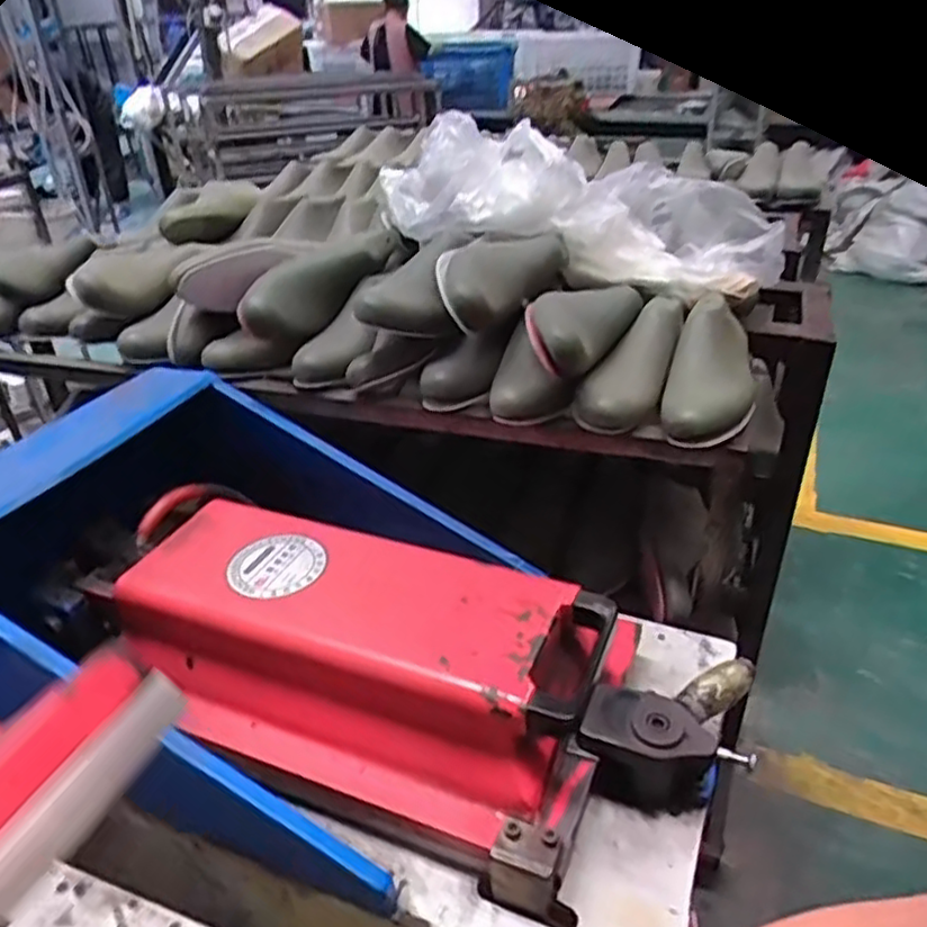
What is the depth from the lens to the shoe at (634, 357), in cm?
83.4
